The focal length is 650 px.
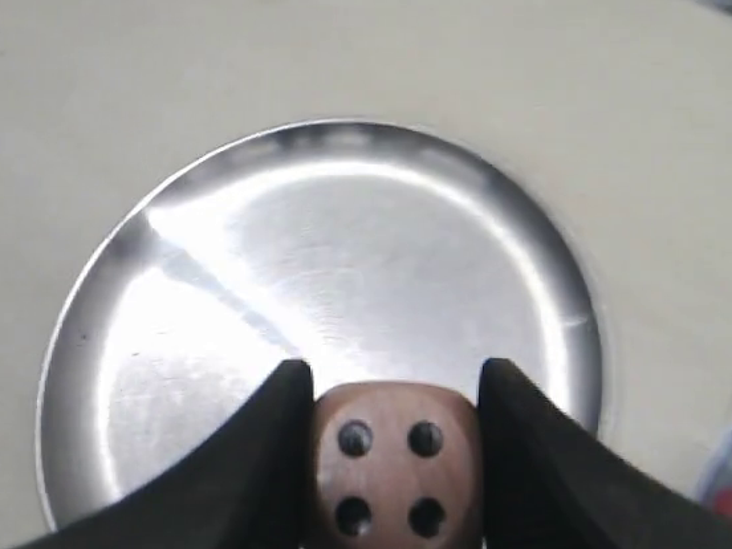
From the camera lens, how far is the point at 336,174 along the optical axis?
33.8cm

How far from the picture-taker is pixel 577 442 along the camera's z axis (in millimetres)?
84

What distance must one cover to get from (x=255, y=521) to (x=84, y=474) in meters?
0.26

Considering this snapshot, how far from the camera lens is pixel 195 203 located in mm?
332

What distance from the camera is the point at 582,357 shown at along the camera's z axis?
290 millimetres

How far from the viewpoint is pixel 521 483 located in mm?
76

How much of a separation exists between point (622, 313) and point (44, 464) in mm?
264

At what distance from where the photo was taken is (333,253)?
1.064 feet

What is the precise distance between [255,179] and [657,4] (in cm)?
24.1

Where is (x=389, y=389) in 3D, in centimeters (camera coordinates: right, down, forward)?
(0.4, 1.7, 10.0)

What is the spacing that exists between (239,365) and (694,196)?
0.23 meters

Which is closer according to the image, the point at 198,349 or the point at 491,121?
the point at 198,349

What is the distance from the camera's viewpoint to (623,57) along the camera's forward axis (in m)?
0.35

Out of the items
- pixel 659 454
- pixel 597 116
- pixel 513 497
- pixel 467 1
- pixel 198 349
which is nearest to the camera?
pixel 513 497

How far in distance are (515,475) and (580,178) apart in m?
0.28

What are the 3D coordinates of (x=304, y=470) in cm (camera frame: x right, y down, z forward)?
(-0.7, 2.3, 7.9)

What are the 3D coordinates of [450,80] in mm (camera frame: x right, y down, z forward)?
(46, -107, 357)

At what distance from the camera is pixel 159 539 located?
0.204 feet

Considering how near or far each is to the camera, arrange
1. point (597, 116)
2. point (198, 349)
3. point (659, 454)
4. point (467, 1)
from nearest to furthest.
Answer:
point (659, 454) < point (198, 349) < point (597, 116) < point (467, 1)

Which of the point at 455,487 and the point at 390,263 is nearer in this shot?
the point at 455,487

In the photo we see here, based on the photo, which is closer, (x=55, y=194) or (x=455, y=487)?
(x=455, y=487)

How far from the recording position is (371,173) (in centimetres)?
33.6

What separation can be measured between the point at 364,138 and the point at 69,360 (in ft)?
0.58
